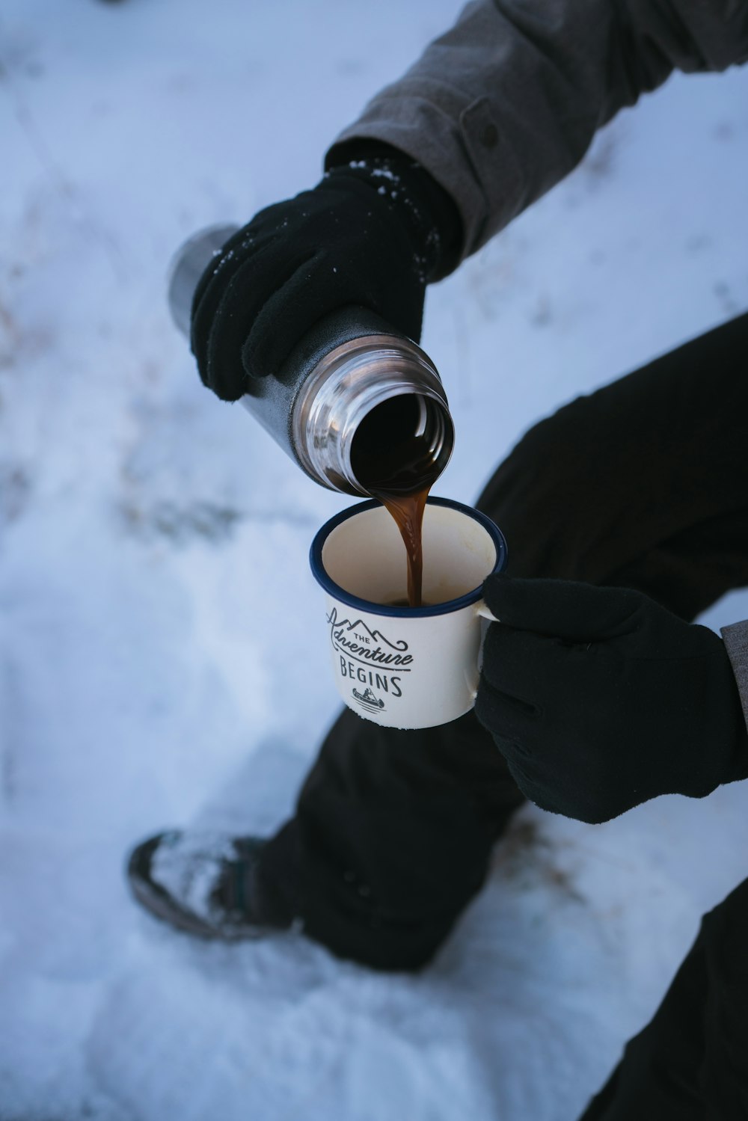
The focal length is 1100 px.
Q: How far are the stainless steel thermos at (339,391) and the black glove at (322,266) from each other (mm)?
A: Approximately 88 mm.
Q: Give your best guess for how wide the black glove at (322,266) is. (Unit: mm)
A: Approximately 99 mm.
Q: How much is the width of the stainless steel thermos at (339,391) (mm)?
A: Approximately 78 mm.
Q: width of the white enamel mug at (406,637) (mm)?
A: Approximately 76 mm.
